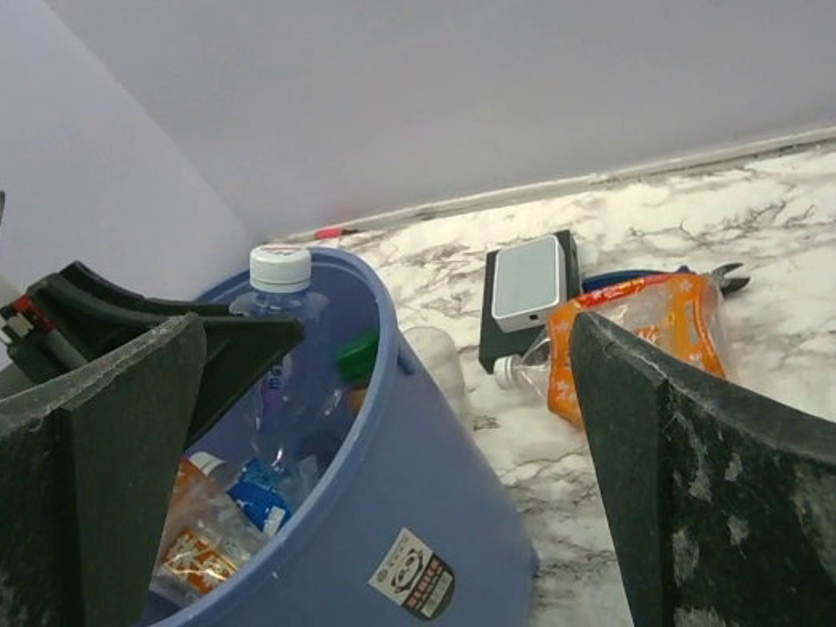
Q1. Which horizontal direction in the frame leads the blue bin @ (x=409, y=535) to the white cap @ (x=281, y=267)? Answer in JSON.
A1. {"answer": "left"}

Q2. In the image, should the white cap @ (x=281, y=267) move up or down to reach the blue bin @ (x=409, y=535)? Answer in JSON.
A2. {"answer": "down"}

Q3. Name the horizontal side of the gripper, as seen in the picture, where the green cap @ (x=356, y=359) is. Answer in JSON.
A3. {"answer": "left"}

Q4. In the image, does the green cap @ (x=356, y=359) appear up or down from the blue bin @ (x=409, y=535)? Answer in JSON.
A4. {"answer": "up"}

